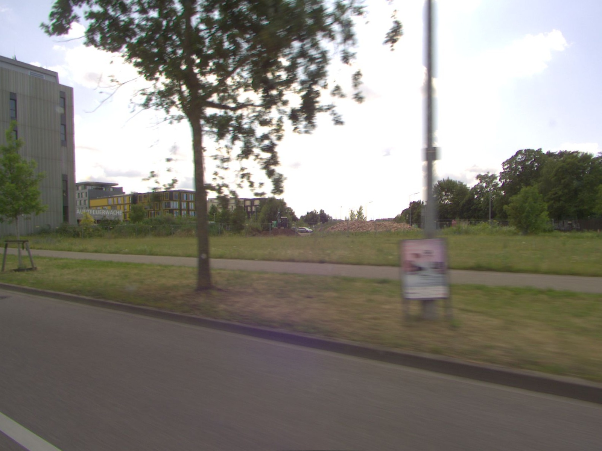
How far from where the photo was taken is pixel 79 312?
721 centimetres

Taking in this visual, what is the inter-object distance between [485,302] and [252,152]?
7.19m

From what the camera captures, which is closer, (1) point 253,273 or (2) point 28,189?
(1) point 253,273

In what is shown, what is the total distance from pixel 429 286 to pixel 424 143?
2.08 metres

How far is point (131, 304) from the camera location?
743cm

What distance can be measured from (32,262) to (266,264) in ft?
35.3

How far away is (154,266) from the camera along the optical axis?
46.3 feet

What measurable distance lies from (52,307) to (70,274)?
591cm

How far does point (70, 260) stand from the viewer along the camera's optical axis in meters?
17.7

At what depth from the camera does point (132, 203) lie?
68744 millimetres

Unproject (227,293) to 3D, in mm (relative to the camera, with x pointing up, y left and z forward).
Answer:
(-1424, 1592, 8037)

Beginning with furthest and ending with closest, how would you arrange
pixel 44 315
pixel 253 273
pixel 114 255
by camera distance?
1. pixel 114 255
2. pixel 253 273
3. pixel 44 315

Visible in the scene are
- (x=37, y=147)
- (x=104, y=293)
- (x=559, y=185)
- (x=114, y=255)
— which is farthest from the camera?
(x=559, y=185)

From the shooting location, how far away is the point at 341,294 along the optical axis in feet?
26.4

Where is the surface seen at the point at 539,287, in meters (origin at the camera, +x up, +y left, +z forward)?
(-1.31, -5.27, 7.89)

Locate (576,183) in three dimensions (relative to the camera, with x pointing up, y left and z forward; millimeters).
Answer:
(6517, -44284, 57629)

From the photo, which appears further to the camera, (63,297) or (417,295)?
(63,297)

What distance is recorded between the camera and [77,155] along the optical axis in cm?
6191

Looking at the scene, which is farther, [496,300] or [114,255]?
[114,255]

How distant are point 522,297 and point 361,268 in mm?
5756

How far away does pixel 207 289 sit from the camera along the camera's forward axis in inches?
324

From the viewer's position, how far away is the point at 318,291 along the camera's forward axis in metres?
8.38

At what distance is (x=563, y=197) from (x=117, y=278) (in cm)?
7063
